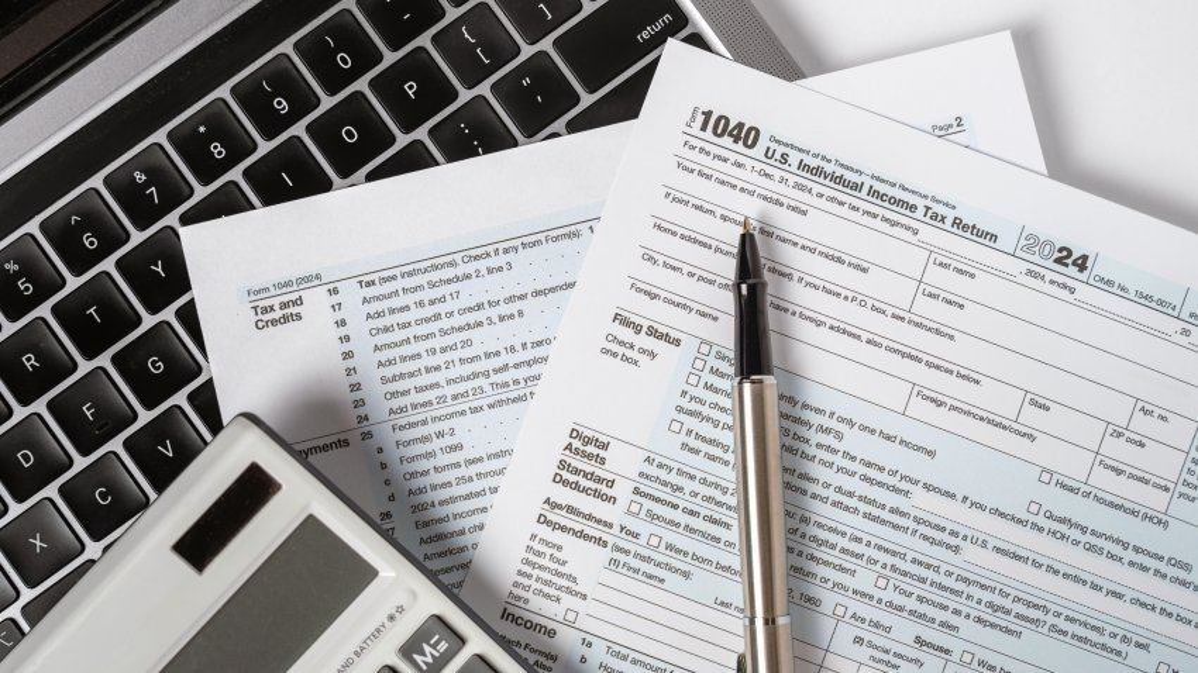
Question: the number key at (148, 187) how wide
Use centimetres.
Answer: 1.7 centimetres or so.

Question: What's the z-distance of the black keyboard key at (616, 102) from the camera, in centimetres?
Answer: Estimated at 38.3 centimetres.

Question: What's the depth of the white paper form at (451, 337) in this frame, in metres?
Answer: The white paper form at (451, 337) sits about 0.386 metres away.

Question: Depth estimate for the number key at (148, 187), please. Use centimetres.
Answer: 37.1 centimetres.

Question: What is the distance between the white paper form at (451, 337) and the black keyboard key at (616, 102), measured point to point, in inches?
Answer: It's about 2.9 inches.

